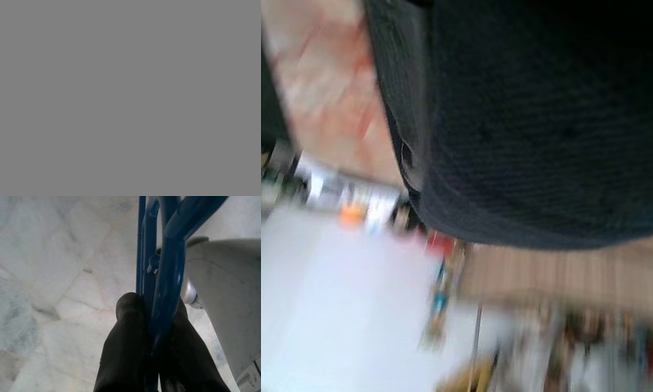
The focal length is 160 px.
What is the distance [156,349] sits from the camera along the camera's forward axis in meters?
0.063

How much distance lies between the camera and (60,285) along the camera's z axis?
2.154 feet

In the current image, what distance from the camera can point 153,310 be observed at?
0.208 feet

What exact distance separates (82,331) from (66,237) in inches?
15.33

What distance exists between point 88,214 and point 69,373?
2.371 ft

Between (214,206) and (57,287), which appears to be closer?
(214,206)

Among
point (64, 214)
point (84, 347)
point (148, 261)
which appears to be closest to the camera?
point (148, 261)

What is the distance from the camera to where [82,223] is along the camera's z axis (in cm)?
58.7

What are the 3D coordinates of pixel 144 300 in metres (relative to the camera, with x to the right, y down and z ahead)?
(0.007, 0.003, 0.082)

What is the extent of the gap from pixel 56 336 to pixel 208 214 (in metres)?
0.790

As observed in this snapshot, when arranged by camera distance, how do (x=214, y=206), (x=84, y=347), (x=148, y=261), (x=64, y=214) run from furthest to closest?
(x=84, y=347) → (x=64, y=214) → (x=148, y=261) → (x=214, y=206)

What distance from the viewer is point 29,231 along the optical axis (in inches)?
23.94

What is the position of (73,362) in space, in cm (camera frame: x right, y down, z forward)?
(-27.6, 32.1, 77.5)

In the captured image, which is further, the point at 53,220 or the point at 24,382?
the point at 24,382

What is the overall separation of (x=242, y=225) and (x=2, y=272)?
3.011 feet

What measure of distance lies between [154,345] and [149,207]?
8.2 cm

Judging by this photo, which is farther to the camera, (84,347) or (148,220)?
(84,347)

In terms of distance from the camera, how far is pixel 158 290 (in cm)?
6.1

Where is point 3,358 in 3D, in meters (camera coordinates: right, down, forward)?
(-0.622, 0.305, 0.790)

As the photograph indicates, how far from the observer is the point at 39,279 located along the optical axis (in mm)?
656

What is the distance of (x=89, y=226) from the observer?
1.925 ft

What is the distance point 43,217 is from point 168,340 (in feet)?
2.282

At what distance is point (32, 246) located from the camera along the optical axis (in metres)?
0.623
